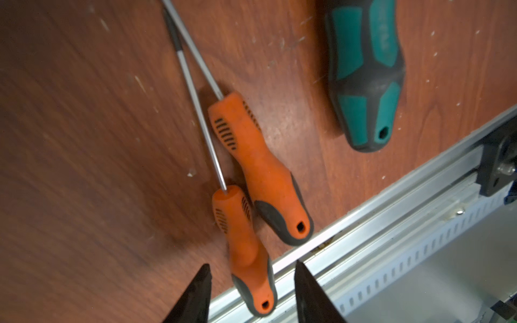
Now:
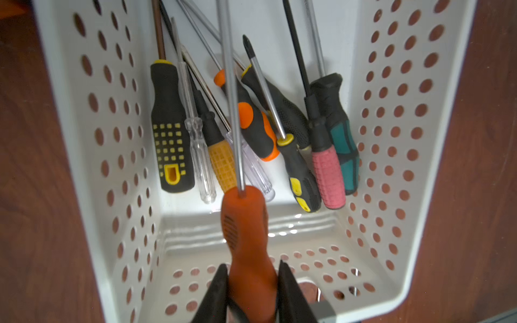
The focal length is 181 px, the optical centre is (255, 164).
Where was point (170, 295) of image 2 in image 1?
out of view
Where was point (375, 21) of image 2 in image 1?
out of view
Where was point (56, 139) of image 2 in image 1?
out of view
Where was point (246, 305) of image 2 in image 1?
moved
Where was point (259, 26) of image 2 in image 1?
out of view
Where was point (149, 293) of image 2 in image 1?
out of view
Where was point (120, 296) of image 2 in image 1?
out of view
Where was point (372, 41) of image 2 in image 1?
out of view
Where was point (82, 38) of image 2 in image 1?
out of view
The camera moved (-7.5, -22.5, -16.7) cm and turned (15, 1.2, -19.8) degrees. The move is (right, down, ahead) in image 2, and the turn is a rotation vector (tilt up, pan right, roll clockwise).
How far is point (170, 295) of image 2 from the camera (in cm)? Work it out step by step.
Same point in image 1: out of view, so can't triangulate
Estimated depth ~ 14.6 cm
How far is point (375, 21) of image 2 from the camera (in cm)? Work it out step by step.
Same point in image 1: out of view, so can't triangulate
Estimated depth ~ 15.5 cm
